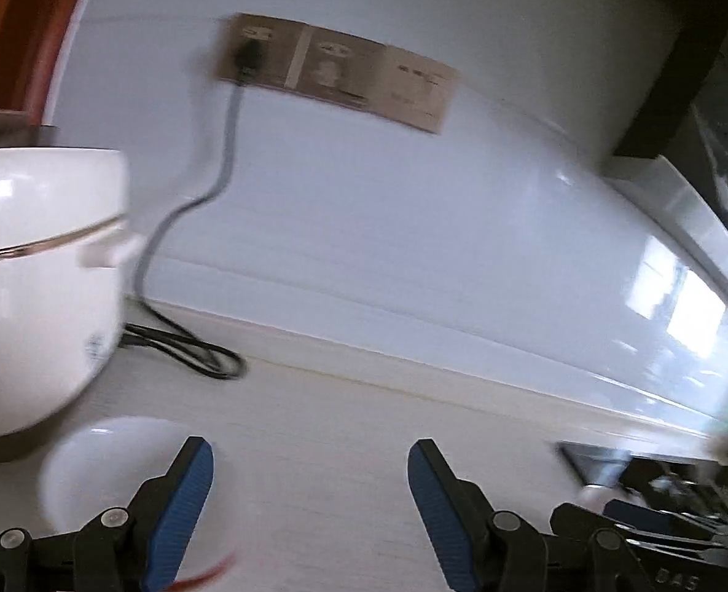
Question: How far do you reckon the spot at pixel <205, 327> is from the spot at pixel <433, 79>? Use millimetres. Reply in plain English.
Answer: Just about 381 mm.

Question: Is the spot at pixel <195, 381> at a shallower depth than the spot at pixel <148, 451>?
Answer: nope

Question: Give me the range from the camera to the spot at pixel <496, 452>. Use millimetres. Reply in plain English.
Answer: That's 385 mm.

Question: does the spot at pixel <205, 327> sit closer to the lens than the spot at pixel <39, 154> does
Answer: nope

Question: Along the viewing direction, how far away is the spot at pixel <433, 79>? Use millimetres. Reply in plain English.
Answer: It's about 359 mm away.

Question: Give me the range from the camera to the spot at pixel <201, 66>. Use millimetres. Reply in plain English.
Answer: Approximately 336 mm.

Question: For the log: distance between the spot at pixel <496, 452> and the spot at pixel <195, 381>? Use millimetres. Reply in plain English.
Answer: Close to 334 mm.

